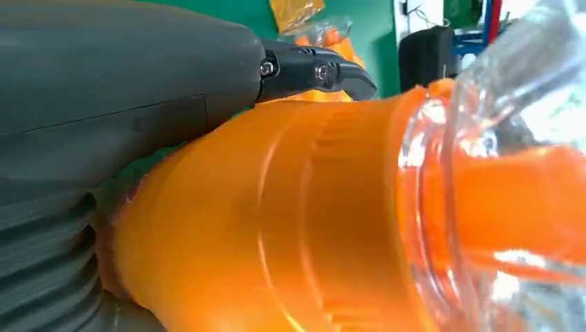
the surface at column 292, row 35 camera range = 36.4 cm.
